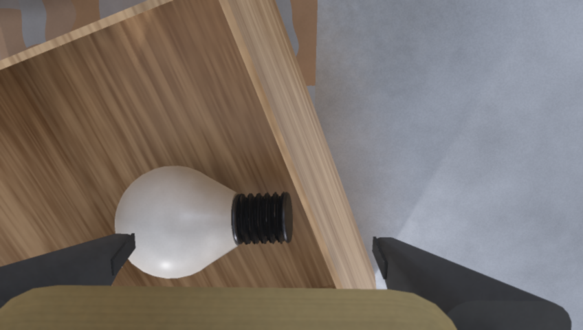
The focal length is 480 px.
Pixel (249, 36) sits 6.1 inches from the camera.
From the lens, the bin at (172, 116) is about 9.7 inches away.
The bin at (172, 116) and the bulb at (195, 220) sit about 2.4 inches from each other.
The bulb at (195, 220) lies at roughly 8.6 inches from the camera.
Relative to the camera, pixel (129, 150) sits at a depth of 10.2 inches.
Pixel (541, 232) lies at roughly 10.2 inches from the camera.
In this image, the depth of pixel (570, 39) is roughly 8.5 inches.
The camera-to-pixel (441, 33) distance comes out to 8.6 inches.
